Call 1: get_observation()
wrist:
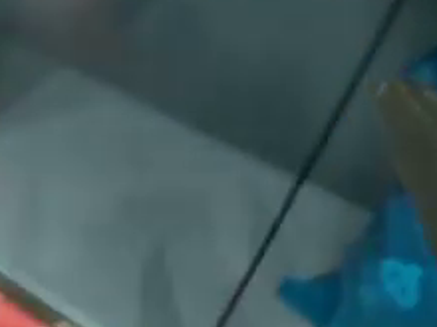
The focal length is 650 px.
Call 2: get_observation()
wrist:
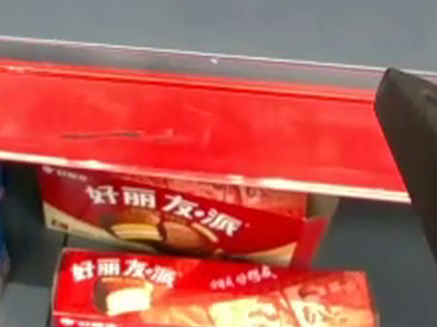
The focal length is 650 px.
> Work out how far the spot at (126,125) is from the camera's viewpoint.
Roughly 25 cm
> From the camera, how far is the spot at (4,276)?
Roughly 57 cm
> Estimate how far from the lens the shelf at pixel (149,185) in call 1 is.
Roughly 34 cm
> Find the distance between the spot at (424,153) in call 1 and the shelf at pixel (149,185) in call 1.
Roughly 24 cm
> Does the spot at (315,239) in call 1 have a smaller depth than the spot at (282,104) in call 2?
No
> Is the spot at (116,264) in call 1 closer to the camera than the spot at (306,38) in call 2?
No
